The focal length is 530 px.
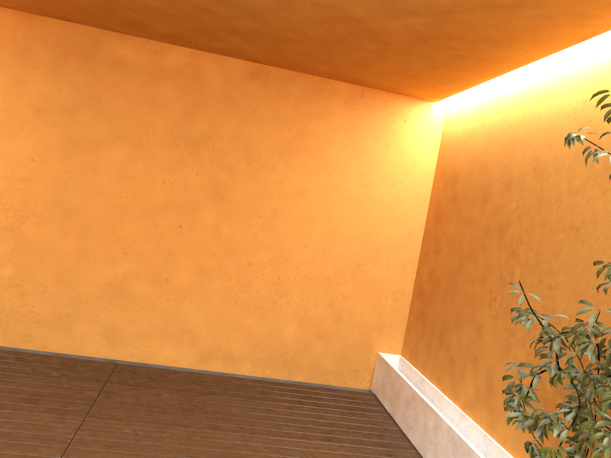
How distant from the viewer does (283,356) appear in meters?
5.27

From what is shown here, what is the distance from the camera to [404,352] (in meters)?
5.38

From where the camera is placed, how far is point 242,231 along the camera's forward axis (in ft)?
16.8

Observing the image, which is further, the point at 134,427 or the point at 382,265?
the point at 382,265

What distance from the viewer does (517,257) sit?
3685 millimetres

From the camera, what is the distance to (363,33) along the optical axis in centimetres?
369

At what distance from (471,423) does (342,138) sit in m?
2.80

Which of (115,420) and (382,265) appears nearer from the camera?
(115,420)

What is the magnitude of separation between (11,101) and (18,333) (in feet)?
6.90

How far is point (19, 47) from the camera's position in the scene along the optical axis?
4.69 metres

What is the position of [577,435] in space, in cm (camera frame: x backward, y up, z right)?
(-244, -95, 125)

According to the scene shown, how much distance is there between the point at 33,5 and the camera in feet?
14.5

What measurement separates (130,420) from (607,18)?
12.9 ft

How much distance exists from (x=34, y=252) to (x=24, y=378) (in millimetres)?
1193

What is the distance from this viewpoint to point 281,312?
206 inches

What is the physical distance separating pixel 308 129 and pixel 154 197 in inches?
63.5

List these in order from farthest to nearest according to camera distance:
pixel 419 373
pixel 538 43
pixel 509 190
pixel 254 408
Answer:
pixel 419 373
pixel 254 408
pixel 509 190
pixel 538 43

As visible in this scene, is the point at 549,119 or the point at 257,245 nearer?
the point at 549,119

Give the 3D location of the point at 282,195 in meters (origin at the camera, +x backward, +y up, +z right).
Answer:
(-5.15, 0.32, -0.22)

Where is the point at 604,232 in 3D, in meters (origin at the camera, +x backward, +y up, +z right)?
(-2.91, -0.02, 1.64)

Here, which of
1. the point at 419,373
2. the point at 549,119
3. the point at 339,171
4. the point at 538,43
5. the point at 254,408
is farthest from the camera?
the point at 339,171

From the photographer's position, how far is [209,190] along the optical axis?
5.04 m

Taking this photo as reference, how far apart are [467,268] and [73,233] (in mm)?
3523
